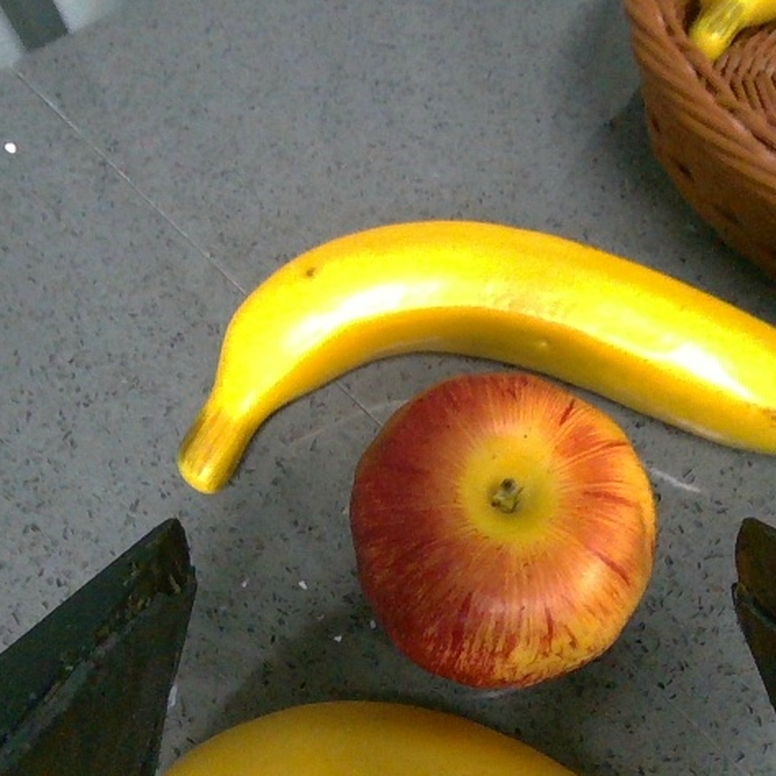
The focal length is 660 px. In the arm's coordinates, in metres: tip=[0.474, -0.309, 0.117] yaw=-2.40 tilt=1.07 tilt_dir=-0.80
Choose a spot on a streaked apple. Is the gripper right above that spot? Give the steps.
Streaked apple: pixel (506, 514)
Spot straight below the gripper: (448, 560)
Offset right in the picture ≈ 0.013 m
Offset up in the picture ≈ 0.011 m
Picture right, in the arm's axes = (cos(yaw), sin(yaw)) = (cos(-2.40), sin(-2.40)) = (-0.737, -0.675)
Picture up, in the arm's axes = (-sin(yaw), cos(yaw)) = (0.675, -0.737)
Move = offset right * picture right + offset up * picture up = 0.013 * (-0.737, -0.675) + 0.011 * (0.675, -0.737) = (-0.002, -0.017) m
New position = tip + move = (0.474, -0.309) + (-0.002, -0.017) = (0.472, -0.326) m
Length of the move = sqrt((-0.002)^2 + (-0.017)^2) = 0.017 m
Lined up (within 0.02 m)? 0.017 < 0.02, so yes
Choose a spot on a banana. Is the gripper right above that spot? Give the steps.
Banana: pixel (538, 301)
Spot straight below the gripper: (448, 560)
Offset right in the picture ≈ 0.030 m
Offset up in the picture ≈ 0.083 m
Picture right, in the arm's axes = (cos(yaw), sin(yaw)) = (cos(-2.40), sin(-2.40)) = (-0.737, -0.675)
Picture up, in the arm's axes = (-sin(yaw), cos(yaw)) = (0.675, -0.737)
Move = offset right * picture right + offset up * picture up = 0.030 * (-0.737, -0.675) + 0.083 * (0.675, -0.737) = (0.034, -0.081) m
New position = tip + move = (0.474, -0.309) + (0.034, -0.081) = (0.508, -0.390) m
Length of the move = sqrt(0.034^2 + (-0.081)^2) = 0.088 m
Lined up (within 0.02 m)? 0.088 >= 0.02, so no
